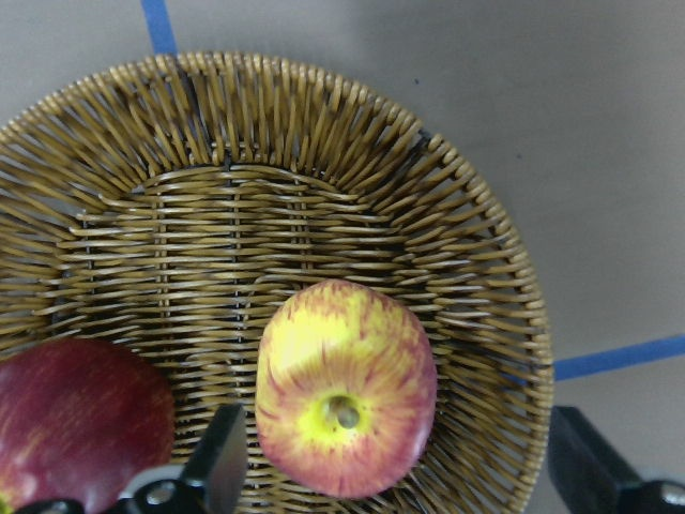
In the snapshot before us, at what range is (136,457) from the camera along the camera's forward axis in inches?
6.84

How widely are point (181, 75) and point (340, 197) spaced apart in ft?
0.253

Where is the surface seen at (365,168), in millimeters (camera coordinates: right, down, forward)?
(8, -36, 200)

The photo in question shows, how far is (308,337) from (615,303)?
0.499ft

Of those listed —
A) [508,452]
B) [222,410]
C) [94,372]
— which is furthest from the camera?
[508,452]

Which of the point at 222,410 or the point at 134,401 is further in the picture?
the point at 134,401

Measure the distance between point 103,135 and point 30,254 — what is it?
6.2 centimetres

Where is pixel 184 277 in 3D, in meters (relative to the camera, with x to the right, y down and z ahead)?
(-0.070, 0.008, 0.217)

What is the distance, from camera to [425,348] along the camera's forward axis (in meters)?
0.172

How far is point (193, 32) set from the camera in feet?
0.687

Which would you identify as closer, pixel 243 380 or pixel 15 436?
pixel 15 436

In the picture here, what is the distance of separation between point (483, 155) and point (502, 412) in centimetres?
10.9

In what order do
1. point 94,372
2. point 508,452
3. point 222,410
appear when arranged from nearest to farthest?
1. point 222,410
2. point 94,372
3. point 508,452

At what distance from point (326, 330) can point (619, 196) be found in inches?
5.93

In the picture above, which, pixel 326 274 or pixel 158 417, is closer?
pixel 158 417

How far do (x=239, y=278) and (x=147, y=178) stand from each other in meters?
0.057

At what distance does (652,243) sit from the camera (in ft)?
0.733

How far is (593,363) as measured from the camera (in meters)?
0.231

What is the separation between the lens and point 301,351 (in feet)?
0.515

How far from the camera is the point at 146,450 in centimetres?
17.9

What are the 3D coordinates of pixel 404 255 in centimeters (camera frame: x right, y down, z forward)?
(2.6, -0.2, 21.7)

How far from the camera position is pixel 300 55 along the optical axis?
0.211 metres

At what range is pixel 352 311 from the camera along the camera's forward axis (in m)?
0.163
